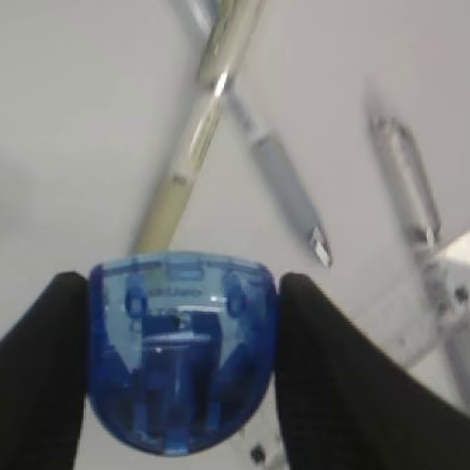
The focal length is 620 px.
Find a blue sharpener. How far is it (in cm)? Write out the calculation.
Pixel: (183, 321)
Edge pixels: (181, 454), (184, 254)
Span in pixels = √((184 - 181)² + (454 - 254)²) = 200 px
Real span ≈ 3.7 cm
Depth = focal length · real span / span in pixels = 620 · 3.7 / 200 = 11.5 cm
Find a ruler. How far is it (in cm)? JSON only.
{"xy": [407, 321], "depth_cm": 25.3}
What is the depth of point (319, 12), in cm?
26.1
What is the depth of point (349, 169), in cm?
25.8
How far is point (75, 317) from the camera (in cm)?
10.2
